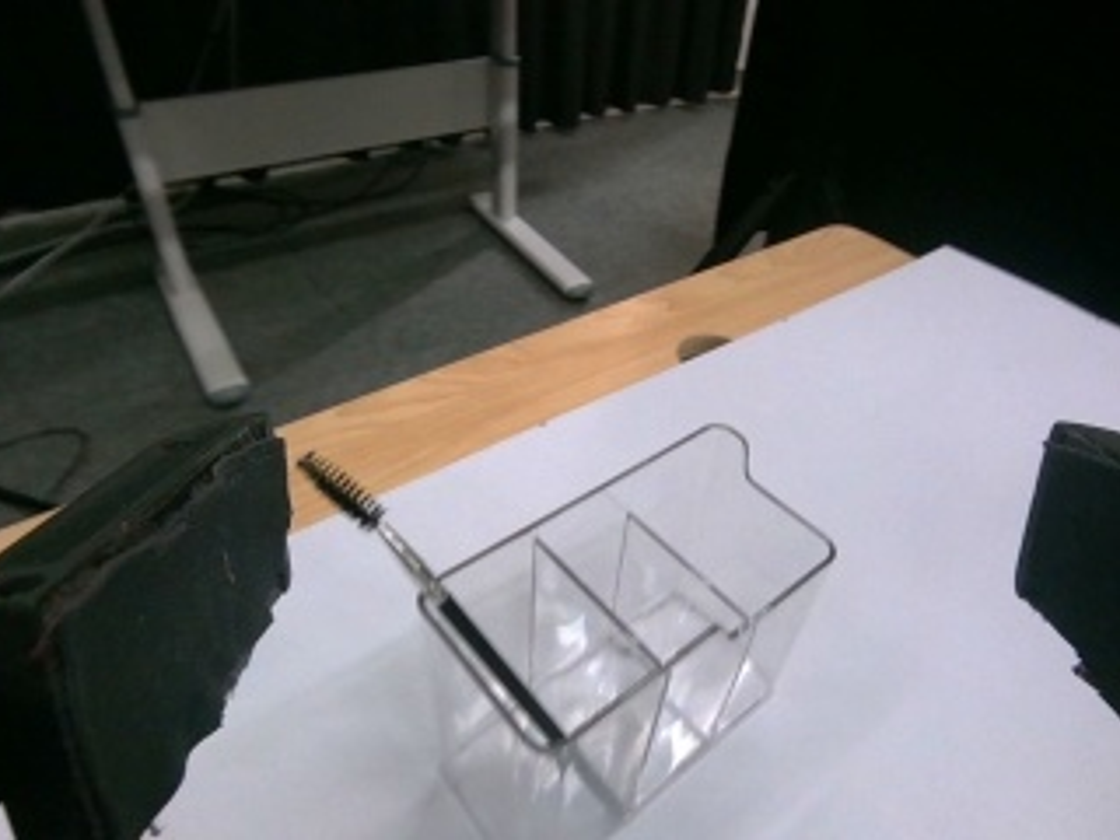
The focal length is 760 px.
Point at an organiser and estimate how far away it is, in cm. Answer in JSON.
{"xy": [638, 600], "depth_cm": 27.5}
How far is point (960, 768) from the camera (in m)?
0.289
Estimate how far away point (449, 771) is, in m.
0.266
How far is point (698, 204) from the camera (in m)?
2.079
